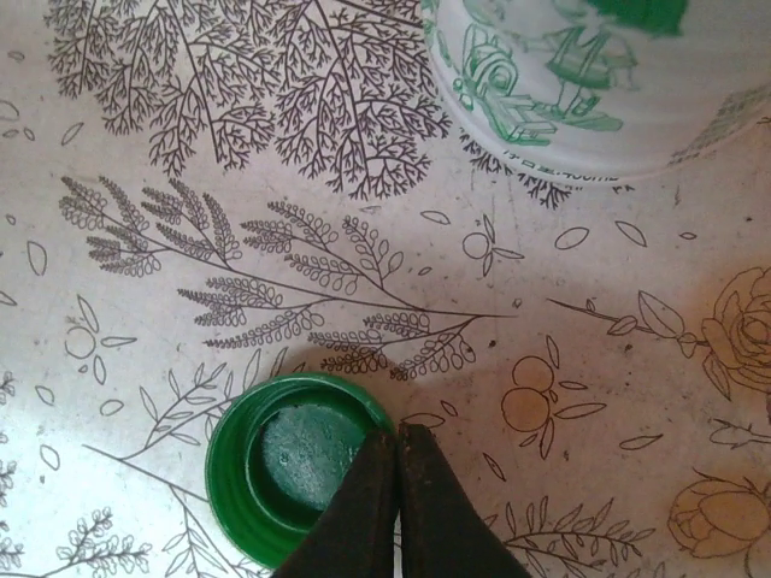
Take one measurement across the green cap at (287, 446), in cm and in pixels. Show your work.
True size ≈ 3.9 cm
Edge pixels: (222, 526), (343, 379)
Size in the image = √((343 − 222)² + (526 − 379)²) = 190 px
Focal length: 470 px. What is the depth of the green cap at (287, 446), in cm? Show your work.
Distance = focal length × true size / size in the image = 470 × 3.9 / 190 = 9.6 cm
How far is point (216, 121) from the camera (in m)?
0.110
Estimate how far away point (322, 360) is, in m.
0.106
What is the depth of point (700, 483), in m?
0.095
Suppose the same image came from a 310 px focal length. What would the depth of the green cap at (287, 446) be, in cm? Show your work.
Distance = focal length × true size / size in the image = 310 × 3.9 / 190 = 6.4 cm
